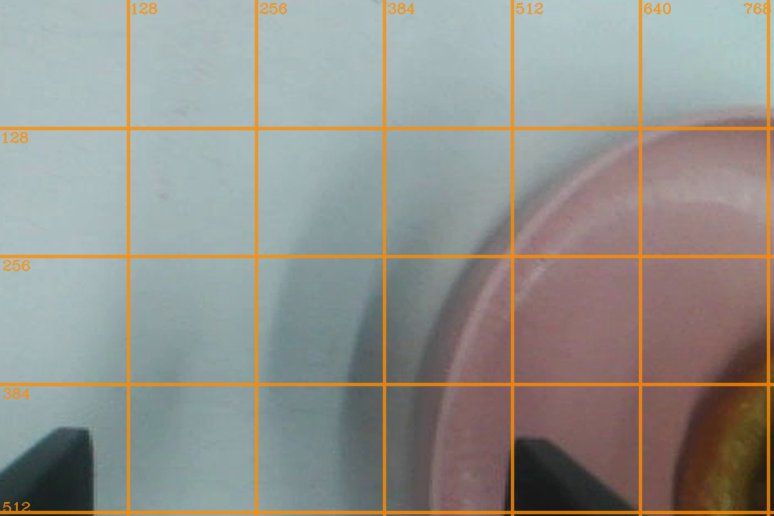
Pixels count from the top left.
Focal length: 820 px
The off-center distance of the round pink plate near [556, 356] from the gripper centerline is 7.0 centimeters to the right.
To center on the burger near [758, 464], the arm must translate right.
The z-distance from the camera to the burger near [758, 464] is 22.7 centimeters.
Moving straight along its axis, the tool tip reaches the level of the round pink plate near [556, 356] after 10.1 centimeters.
